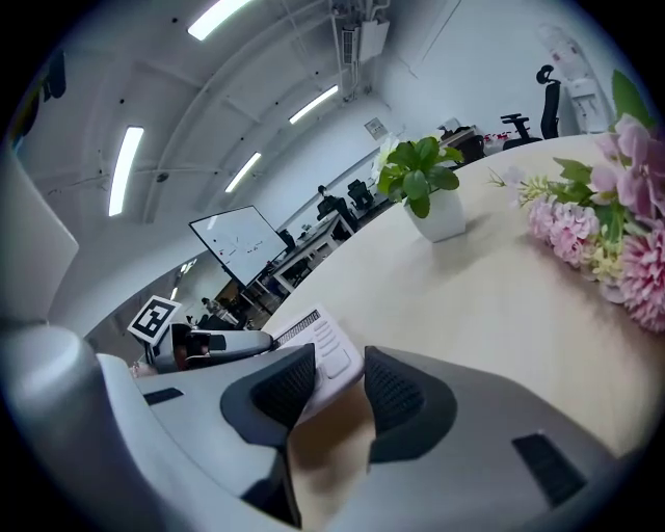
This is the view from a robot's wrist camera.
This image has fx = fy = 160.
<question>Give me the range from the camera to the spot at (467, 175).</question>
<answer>295 mm</answer>
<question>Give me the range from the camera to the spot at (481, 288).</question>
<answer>109 mm</answer>
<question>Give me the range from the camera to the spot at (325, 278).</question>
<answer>415 mm</answer>
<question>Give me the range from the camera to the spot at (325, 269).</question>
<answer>484 mm</answer>
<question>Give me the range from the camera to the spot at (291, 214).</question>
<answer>4896 mm</answer>
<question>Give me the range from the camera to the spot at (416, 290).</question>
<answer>168 mm</answer>
